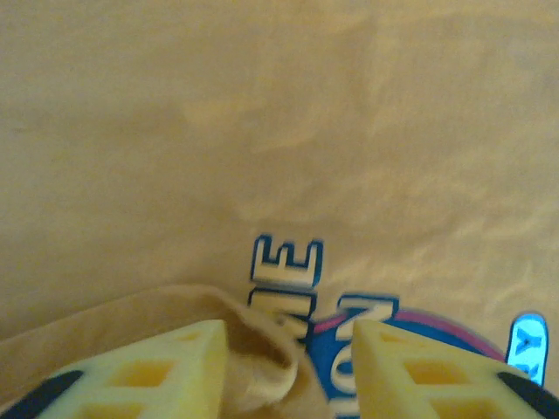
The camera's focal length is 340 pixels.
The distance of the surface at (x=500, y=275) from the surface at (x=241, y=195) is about 10.7 cm.
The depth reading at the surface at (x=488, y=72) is 13.4 cm.
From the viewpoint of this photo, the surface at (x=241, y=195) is 12.6 cm away.
